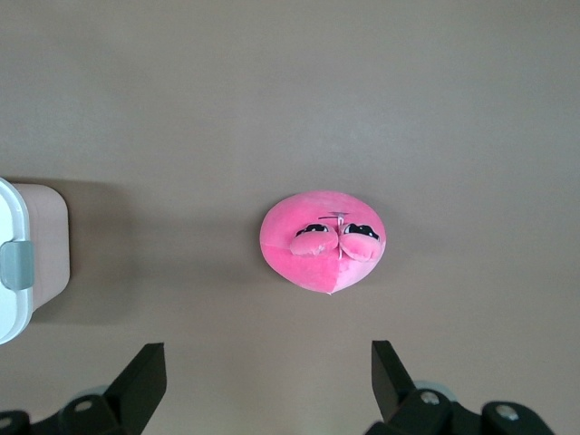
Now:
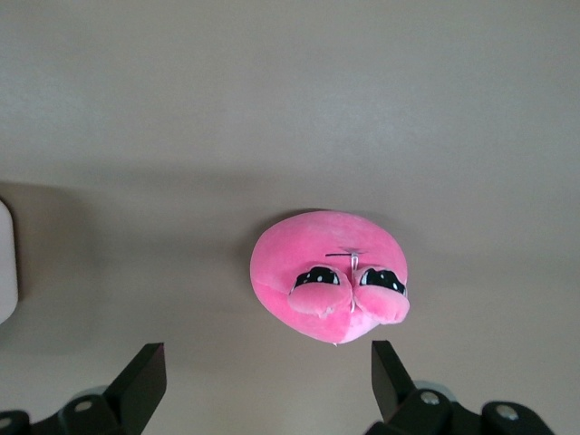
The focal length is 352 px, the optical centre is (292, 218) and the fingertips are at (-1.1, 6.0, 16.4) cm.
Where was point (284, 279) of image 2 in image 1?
[286, 237]
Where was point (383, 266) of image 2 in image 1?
[362, 223]
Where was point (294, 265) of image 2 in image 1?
[294, 226]
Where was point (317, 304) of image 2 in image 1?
[311, 244]
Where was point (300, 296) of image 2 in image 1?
[299, 241]
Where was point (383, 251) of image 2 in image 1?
[363, 216]
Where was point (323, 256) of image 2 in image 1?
[316, 219]
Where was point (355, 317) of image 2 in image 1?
[343, 263]
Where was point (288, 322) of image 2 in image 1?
[291, 276]
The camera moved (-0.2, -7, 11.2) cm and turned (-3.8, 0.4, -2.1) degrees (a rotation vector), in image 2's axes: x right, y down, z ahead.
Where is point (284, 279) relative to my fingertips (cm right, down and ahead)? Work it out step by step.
Same point in image 1: (286, 237)
Lens distortion: small
Corrected for the turn = (286, 237) rotated by (3.8, -0.4, 2.1) degrees = (283, 213)
Shift in y = 213 - 279 = -66 px
Pixels from centre = 213 - 218 = -5 px
Depth = (focal length * move down - pixels from centre * move ahead) / shift = (352 * (-7) - (-5) * 11.2) / (-66) = (-2464 - (-56)) / (-66) = -2408 / (-66) = 36.5 cm
Right of the camera = (x - centre x) * depth / focal length = (284 - 292) * 36.5 / 352 = -0.8 cm
Down from the camera = (y - centre y) * depth / focal length = (279 - 218) * 36.5 / 352 = 6.3 cm
Offset = (right, down, depth) - fingertips = (-0.8, 6.3, 36.5) - (-1.1, 6.0, 16.4) = (0.3, 0.3, 20.1) cm
Would closing now pinch that exact spot? no
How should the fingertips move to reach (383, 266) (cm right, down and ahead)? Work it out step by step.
Same point in image 1: (362, 223)
Lens distortion: small
Corrected for the turn = (362, 223) rotated by (3.8, -0.4, 2.1) degrees = (360, 202)
Shift in y = 202 - 266 = -64 px
Pixels from centre = 202 - 218 = -16 px
Depth = (focal length * move down - pixels from centre * move ahead) / shift = (352 * (-7) - (-16) * 11.2) / (-64) = (-2464 - (-179.2)) / (-64) = -2284.8 / (-64) = 35.7 cm
Right of the camera = (x - centre x) * depth / focal length = (383 - 292) * 35.7 / 352 = 9.2 cm
Down from the camera = (y - centre y) * depth / focal length = (266 - 218) * 35.7 / 352 = 4.9 cm
Offset = (right, down, depth) - fingertips = (9.2, 4.9, 35.7) - (-1.1, 6.0, 16.4) = (10.3, -1.1, 19.3) cm
Would closing now pinch that exact spot? no
